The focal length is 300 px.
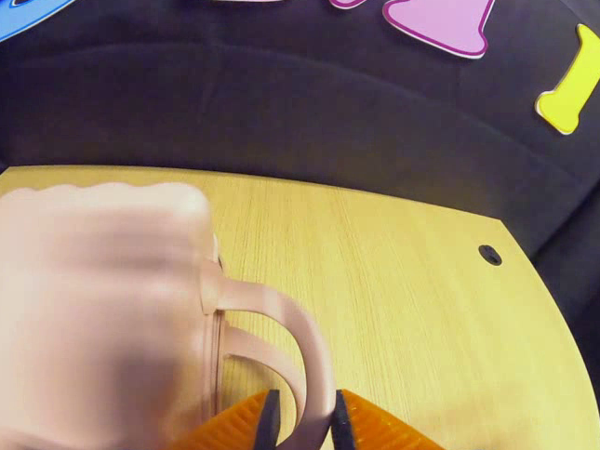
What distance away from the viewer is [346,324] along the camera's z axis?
1.112ft

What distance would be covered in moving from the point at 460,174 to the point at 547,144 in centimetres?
21.0

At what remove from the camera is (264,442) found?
71mm

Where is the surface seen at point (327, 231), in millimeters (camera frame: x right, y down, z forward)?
(43, 12, 461)

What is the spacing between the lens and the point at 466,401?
0.872 feet

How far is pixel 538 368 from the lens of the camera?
307mm

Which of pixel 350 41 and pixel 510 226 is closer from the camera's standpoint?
pixel 350 41

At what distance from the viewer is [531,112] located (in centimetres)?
35.1

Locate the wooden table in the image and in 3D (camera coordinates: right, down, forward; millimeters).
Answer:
(419,320), at (165, 146, 366)

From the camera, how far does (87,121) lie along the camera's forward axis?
323 mm

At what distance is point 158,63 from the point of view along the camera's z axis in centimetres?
28.0

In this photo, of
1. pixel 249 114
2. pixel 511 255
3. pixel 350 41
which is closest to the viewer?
pixel 350 41

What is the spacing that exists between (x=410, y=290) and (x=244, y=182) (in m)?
0.334

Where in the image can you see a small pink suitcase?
[64, 337]

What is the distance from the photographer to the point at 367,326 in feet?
1.119

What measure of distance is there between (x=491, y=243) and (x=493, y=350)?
32.1 cm

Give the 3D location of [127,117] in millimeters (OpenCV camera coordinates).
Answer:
(-234, -176, 337)

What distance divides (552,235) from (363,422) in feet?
3.006

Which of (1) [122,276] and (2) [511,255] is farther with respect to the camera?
(2) [511,255]
